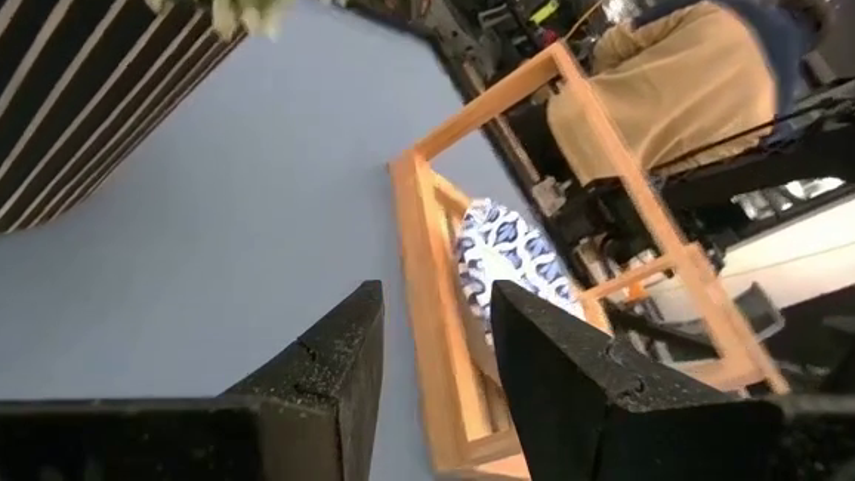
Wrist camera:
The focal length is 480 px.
Along the line the hand is pointing, how far ahead of the fingertips does the striped pot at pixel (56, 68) lie? Reply in plain English.
1.4 centimeters.
L/R offset to the striped pot from the tips? Reply in plain English.
8.5 centimeters left, more or less.
